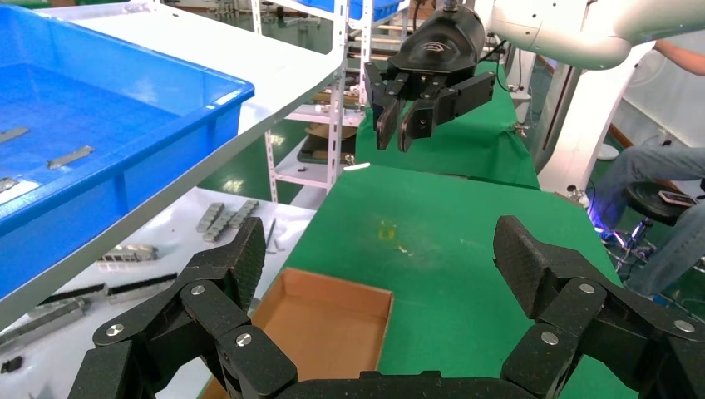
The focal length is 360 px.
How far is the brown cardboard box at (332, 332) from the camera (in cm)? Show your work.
Physical size ≈ 19.0 cm
Edges: (254, 314), (381, 344)
Size in the image = √((381 − 254)² + (344 − 314)²) = 130 px
Depth = focal length × physical size ÷ size in the image = 360 × 19.0 ÷ 130 = 52.6 cm
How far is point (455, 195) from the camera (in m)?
0.88
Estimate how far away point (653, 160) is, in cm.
177.1
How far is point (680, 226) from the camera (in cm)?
146.1
